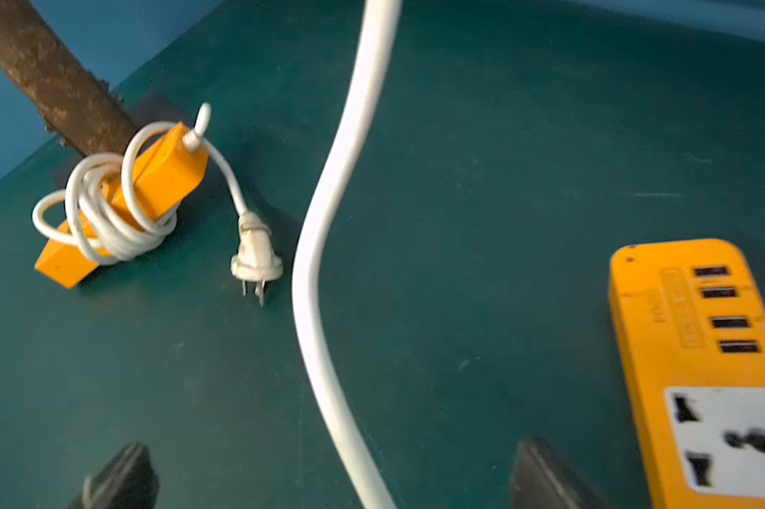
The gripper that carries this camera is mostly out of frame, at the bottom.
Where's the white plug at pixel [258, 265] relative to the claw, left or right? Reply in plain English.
The white plug at pixel [258, 265]? left.
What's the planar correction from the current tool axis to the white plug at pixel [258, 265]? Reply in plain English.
The gripper should go 4.4 cm to the left and 8.8 cm down.
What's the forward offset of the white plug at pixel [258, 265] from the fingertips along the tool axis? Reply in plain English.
About 20.8 cm, forward only.
